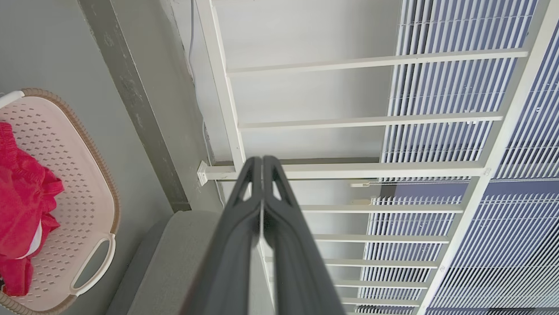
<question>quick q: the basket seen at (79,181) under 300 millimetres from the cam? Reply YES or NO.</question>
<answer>NO</answer>
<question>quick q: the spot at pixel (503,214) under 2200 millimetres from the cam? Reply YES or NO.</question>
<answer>YES</answer>
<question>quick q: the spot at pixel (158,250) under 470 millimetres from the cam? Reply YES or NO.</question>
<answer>NO</answer>
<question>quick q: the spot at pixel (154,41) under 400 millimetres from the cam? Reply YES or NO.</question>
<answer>NO</answer>
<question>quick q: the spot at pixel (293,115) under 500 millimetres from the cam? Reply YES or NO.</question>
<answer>NO</answer>
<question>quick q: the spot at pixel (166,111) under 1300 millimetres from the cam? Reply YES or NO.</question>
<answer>YES</answer>
